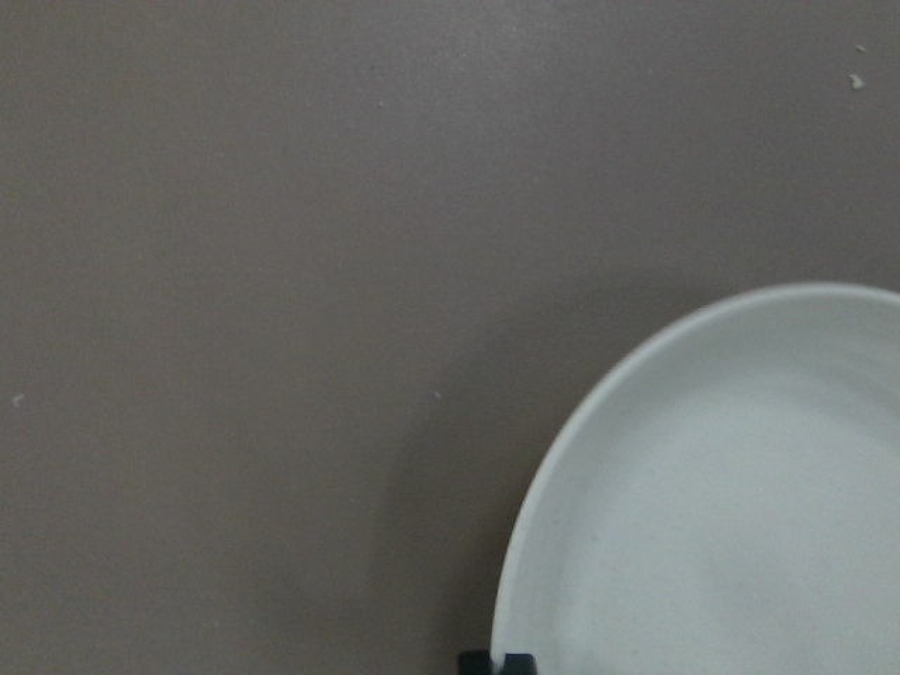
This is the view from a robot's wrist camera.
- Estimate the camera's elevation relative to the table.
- It's 18.0cm up.
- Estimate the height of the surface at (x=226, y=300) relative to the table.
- Its height is 0.0cm.
